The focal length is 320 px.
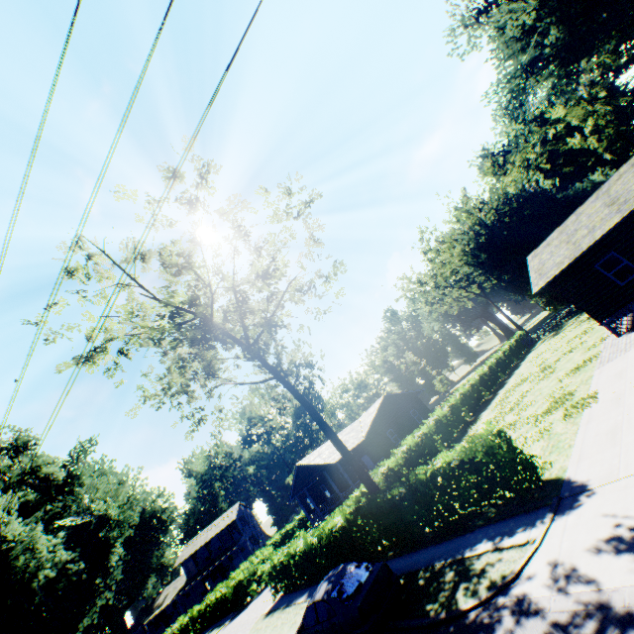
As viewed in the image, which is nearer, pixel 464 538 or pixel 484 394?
pixel 464 538

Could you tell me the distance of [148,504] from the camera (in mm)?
69062

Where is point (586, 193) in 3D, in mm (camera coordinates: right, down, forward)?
(33663, -15380, 39531)

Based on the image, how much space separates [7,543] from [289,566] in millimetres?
18538

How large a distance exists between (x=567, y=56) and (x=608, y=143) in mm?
14350

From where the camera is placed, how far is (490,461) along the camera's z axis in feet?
32.4

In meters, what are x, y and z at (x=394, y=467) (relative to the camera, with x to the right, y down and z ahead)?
(5.34, 10.30, 21.77)

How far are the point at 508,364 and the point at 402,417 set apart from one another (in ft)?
47.7

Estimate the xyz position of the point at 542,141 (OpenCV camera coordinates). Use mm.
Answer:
(33036, -25776, 46469)

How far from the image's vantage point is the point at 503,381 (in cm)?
3322

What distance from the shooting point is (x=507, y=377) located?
33594 millimetres

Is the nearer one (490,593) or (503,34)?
(490,593)

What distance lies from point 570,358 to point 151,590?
317ft

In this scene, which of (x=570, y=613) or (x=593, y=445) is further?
(x=593, y=445)

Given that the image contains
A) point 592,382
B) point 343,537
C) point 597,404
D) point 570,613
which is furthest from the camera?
point 343,537

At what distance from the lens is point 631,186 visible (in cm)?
1633

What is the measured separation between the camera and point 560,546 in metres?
6.79

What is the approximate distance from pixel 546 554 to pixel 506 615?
5.16 ft

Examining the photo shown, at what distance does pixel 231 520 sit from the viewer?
52125mm

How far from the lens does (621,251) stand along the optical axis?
16297 mm

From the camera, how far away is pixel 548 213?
38.4 m

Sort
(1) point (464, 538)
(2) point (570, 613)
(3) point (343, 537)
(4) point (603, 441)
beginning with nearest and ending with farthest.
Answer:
(2) point (570, 613) < (4) point (603, 441) < (1) point (464, 538) < (3) point (343, 537)

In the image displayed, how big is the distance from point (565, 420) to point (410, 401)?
25690mm
